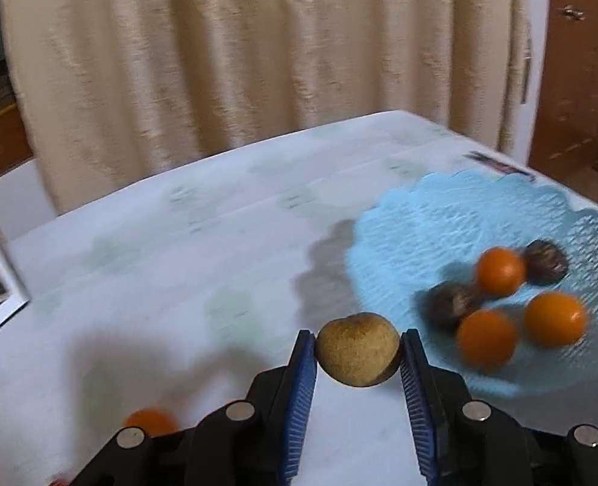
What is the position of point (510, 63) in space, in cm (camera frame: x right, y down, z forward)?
(55.3, -49.6, 80.1)

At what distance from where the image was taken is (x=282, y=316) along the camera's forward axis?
10.78 inches

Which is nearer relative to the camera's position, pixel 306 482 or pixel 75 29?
pixel 306 482

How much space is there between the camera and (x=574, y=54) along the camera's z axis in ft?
3.857

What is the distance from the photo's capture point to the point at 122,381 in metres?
0.242

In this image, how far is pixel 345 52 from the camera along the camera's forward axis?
0.747m

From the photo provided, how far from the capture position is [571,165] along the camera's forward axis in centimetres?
164.8

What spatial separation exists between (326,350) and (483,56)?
36.89 inches

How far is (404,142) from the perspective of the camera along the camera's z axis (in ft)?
1.588

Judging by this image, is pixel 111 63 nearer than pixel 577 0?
Yes

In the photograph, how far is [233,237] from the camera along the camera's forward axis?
35.8cm

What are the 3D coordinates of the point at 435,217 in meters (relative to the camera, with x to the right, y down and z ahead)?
(0.114, -0.021, 0.298)

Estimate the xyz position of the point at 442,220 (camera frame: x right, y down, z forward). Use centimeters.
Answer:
(12.1, -1.9, 29.8)

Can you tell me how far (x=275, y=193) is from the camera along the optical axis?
16.25 inches

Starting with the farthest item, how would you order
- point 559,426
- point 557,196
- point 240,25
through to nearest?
point 240,25
point 557,196
point 559,426

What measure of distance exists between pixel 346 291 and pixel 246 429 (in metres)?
0.217

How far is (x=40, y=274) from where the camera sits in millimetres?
358

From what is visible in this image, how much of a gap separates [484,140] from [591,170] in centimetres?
158.6

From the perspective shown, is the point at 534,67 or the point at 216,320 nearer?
the point at 216,320

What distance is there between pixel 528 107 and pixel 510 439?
1535 millimetres

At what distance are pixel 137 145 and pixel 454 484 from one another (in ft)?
2.098

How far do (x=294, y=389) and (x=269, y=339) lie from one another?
0.576 ft

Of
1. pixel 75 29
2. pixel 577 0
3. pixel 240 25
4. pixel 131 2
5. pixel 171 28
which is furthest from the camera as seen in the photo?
pixel 577 0
